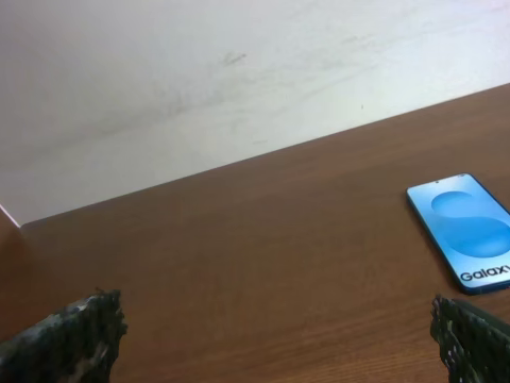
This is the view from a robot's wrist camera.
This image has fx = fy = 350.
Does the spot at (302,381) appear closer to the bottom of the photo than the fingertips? yes
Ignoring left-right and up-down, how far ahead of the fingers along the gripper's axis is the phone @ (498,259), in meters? 0.161 meters
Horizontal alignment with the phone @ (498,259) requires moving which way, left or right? right
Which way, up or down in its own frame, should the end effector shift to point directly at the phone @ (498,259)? down
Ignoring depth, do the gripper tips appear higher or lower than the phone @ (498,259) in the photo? lower
